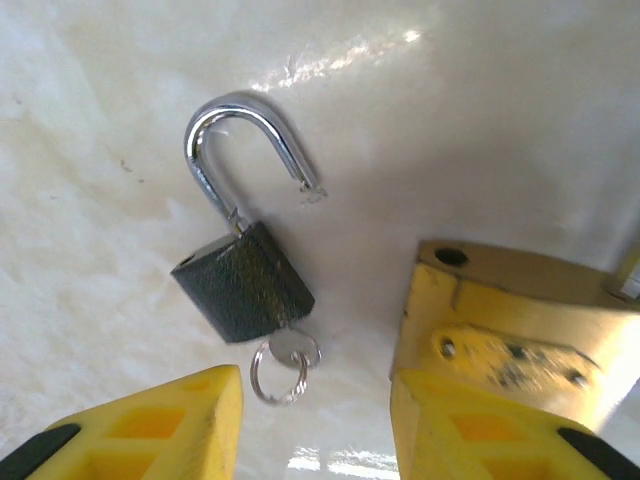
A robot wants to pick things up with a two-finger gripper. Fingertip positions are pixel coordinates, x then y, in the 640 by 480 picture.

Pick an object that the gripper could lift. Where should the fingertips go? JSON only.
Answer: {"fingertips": [[167, 276], [295, 205]]}

